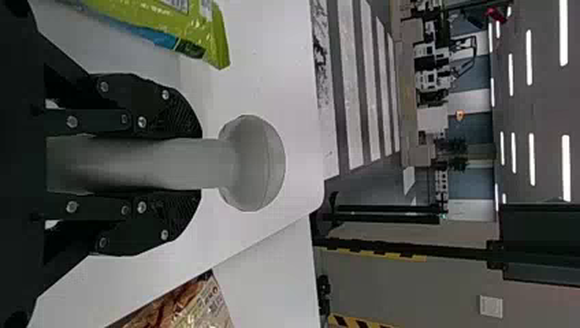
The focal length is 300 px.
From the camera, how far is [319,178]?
2.033ft

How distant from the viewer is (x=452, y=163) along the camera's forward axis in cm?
1410.7

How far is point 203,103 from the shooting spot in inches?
13.33

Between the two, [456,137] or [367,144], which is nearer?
[367,144]

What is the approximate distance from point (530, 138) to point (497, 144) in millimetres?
5545

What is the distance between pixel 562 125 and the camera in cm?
509.5

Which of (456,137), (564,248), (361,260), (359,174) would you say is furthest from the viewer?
(456,137)

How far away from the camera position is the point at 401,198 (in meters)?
6.102

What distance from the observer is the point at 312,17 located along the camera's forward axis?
2.443 m

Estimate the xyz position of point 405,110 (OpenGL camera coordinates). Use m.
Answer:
(2.473, 1.177, -6.615)

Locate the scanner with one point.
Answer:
[253, 164]

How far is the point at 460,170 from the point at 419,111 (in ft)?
25.191

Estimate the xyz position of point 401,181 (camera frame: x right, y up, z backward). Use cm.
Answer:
(222.7, -38.5, -619.3)

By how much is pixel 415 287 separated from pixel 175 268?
87.28 inches

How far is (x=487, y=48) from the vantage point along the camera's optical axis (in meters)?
13.200

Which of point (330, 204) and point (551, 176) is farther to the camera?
point (551, 176)

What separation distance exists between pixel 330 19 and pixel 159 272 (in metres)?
3.009

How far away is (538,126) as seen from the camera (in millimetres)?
6492
